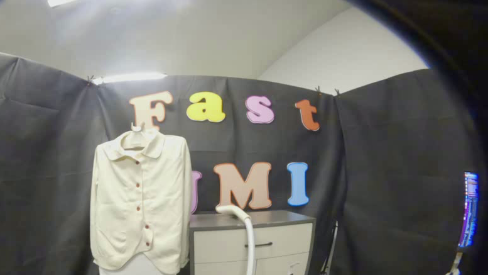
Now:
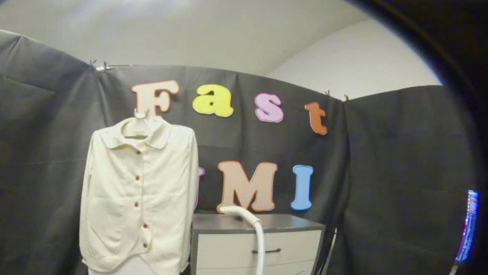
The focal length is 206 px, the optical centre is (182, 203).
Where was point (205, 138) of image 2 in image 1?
[200, 143]
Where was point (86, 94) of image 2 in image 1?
[87, 109]
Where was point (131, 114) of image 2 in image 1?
[129, 127]
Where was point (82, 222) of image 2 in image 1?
[92, 226]
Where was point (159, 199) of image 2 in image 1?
[157, 202]
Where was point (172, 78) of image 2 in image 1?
[165, 89]
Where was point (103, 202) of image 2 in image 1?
[109, 208]
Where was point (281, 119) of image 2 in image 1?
[272, 120]
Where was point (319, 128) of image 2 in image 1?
[311, 124]
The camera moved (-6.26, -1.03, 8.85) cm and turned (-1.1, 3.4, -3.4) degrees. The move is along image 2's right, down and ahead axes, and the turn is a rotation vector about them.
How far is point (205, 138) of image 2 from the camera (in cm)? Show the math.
Match in image 1: (200, 143)
Lens distortion: too large to triangulate
Depth ≈ 106.8 cm
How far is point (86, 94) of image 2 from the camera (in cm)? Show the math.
Match in image 1: (87, 109)
Lens distortion: too large to triangulate
Depth ≈ 90.3 cm
